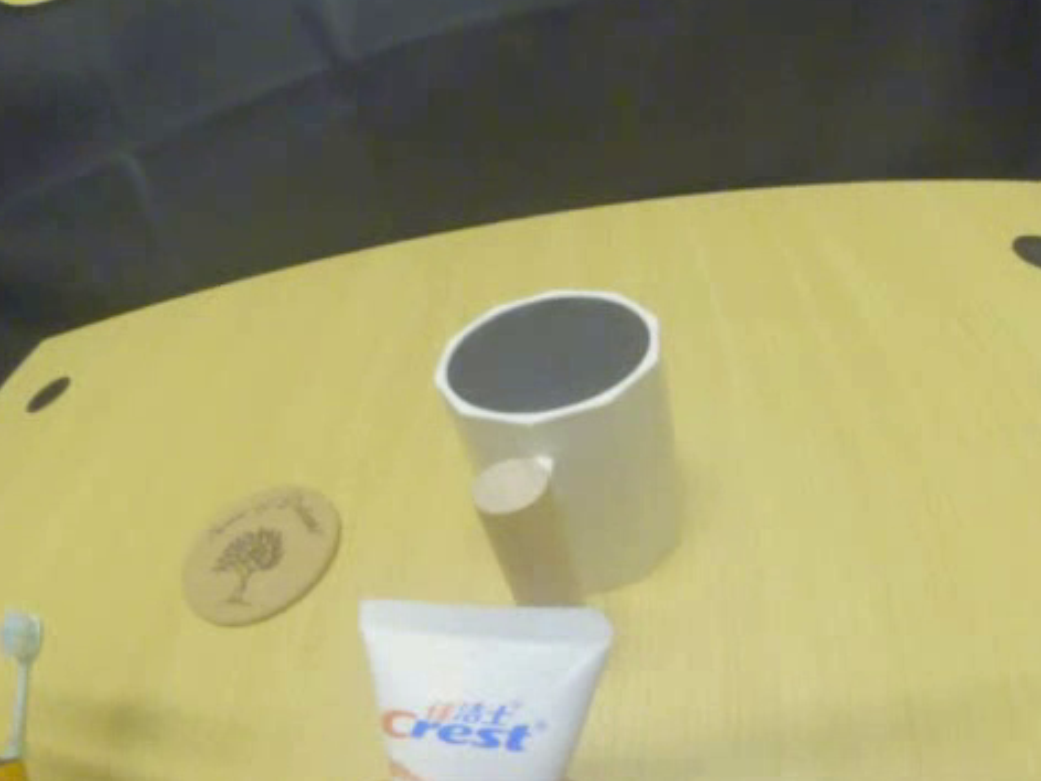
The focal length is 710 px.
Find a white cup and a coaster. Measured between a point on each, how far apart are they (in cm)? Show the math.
White cup: pixel (545, 373), depth ≈ 26.8 cm
Coaster: pixel (261, 550), depth ≈ 33.4 cm
Difference in the image plane ≈ 15.5 cm
Depth difference = 33.4 - 26.8 = 6.6 cm
Straight-line distance = √(difference in the image plane² + depth difference²) = √(15.5² + 6.6²) = 16.8 cm
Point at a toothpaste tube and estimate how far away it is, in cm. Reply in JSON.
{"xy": [488, 671], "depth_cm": 11.5}
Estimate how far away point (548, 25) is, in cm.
45.2
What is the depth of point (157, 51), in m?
0.530
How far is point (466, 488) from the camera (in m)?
0.332
